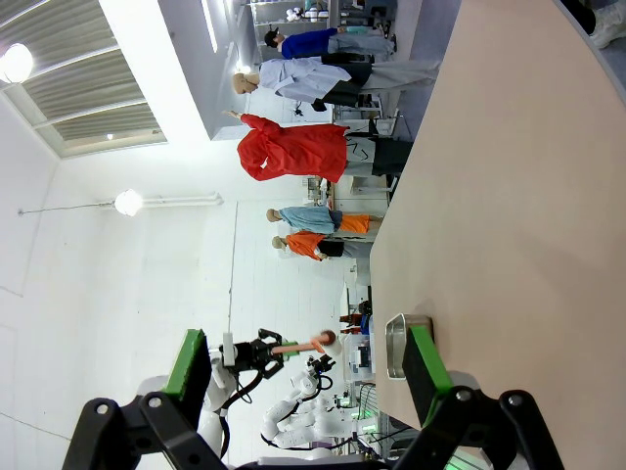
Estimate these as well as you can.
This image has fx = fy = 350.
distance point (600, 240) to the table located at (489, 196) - 20 centimeters
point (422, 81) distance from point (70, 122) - 464 centimeters
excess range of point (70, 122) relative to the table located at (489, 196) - 365 centimeters
